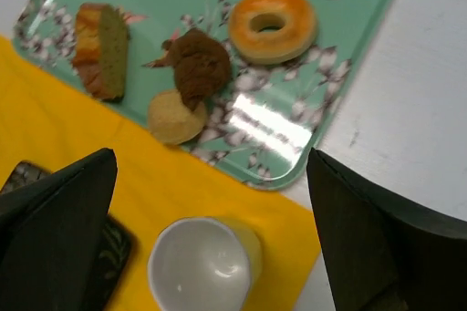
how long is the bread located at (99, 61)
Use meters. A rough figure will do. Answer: Roughly 0.11m at its longest.
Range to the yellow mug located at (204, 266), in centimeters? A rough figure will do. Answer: 32cm, roughly.
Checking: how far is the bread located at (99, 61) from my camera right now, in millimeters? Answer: Depth: 389mm.
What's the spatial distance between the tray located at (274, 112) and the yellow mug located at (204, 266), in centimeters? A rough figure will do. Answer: Estimated: 18cm.
